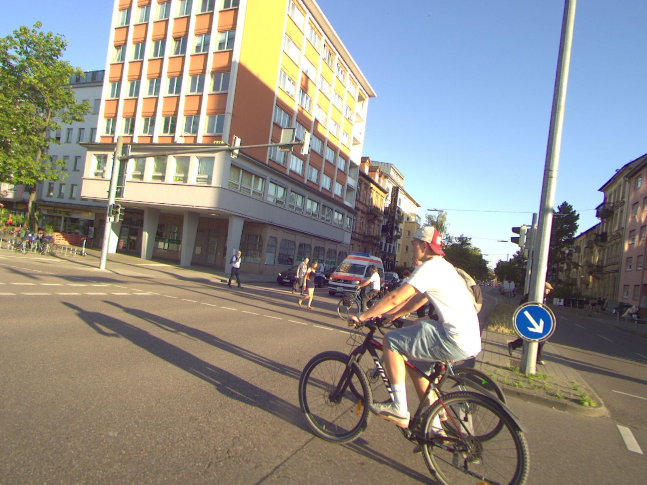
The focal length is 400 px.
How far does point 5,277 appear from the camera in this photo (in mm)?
11077

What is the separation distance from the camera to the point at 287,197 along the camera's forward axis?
33.9 m

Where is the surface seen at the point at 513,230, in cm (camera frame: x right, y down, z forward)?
(518, -30, 1096)

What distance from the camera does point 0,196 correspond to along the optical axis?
1859 inches

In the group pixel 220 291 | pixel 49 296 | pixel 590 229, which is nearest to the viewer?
pixel 49 296

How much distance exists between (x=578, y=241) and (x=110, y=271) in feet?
259

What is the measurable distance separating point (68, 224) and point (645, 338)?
50.5 metres

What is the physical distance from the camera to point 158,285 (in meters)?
15.1

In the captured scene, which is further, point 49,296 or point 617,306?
point 617,306

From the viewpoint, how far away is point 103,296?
992 centimetres

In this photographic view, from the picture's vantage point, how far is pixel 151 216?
31746 millimetres

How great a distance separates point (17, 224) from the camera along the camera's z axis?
43.0 meters

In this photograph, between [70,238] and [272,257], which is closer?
[272,257]

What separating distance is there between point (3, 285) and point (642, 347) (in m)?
22.4

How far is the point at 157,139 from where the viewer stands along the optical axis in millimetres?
29211

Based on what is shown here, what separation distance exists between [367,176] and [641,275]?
1192 inches

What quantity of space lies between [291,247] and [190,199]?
11651 millimetres

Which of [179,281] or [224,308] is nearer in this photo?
[224,308]

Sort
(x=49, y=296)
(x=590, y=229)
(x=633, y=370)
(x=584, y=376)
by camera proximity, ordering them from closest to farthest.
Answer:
(x=584, y=376) → (x=49, y=296) → (x=633, y=370) → (x=590, y=229)

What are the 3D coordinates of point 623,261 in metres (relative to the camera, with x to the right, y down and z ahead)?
(33.78, 2.08, 45.19)

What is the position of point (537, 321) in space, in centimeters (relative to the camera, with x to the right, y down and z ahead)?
(376, 134, 703)

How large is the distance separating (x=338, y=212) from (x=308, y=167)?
8268mm

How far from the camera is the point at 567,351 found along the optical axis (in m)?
11.6
